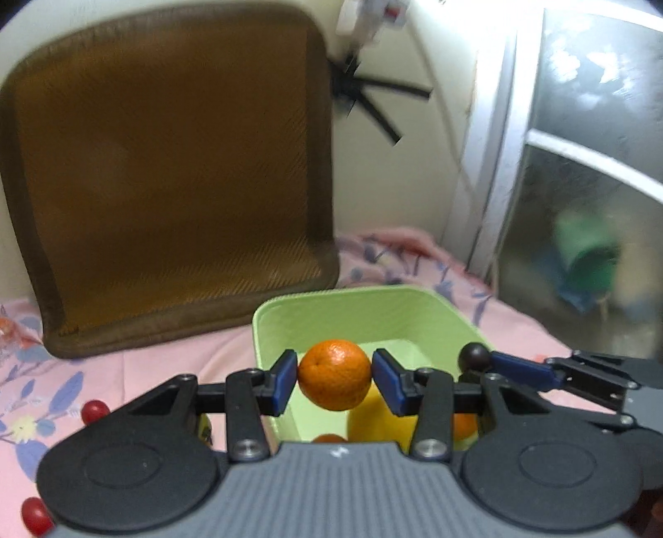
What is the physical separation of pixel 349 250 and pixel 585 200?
37.5cm

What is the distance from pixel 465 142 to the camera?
0.46 m

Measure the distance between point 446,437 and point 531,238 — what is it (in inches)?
19.98

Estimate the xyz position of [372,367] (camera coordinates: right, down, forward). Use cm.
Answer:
(1.6, 4.0, 14.4)

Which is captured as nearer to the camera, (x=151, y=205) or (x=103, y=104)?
(x=103, y=104)

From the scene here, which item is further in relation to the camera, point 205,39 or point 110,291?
point 110,291

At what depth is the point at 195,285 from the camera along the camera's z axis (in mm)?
319

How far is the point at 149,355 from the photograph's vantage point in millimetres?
239

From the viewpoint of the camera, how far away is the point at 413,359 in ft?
0.92

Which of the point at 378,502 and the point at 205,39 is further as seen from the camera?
the point at 205,39

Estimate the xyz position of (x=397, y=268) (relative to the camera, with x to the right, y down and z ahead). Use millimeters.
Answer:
(81, -22, 426)

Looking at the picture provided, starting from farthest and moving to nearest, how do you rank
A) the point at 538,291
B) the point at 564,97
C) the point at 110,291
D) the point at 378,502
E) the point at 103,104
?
the point at 538,291 → the point at 564,97 → the point at 110,291 → the point at 103,104 → the point at 378,502

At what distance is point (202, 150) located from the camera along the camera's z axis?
0.27 meters

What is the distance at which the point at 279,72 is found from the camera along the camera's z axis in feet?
0.85

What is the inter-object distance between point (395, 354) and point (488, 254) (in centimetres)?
34.7

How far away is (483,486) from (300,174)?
0.34 m

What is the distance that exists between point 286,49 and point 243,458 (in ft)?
1.13

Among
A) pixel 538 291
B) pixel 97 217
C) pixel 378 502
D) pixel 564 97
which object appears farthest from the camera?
pixel 538 291

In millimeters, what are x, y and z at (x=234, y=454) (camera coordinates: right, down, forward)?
(-22, 35, 54)

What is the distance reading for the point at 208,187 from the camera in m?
0.29

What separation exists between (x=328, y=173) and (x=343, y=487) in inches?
13.76

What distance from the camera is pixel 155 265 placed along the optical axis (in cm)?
29.5

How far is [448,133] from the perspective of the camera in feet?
1.44
